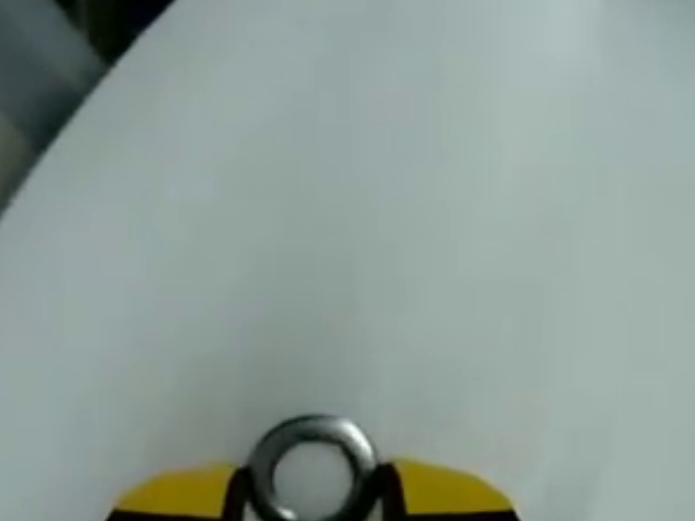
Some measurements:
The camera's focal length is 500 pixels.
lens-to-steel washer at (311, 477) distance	124mm.
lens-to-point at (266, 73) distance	173mm.
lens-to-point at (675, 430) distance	133mm.
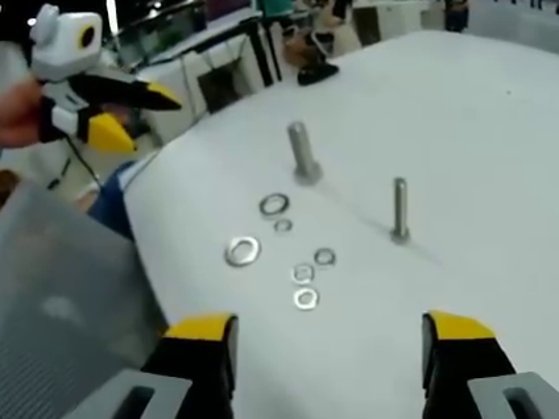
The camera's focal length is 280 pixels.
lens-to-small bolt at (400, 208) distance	193mm.
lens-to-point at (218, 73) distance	2157mm.
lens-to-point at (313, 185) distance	302mm.
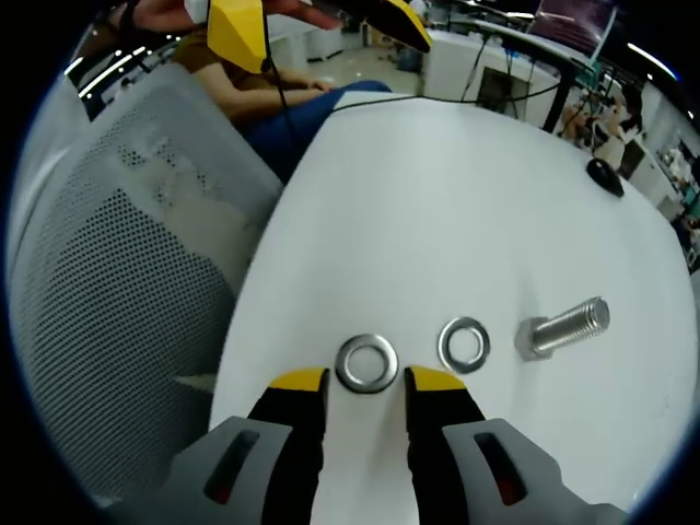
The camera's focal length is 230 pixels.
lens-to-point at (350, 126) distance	245mm.
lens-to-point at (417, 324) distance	136mm.
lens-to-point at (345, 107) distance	267mm.
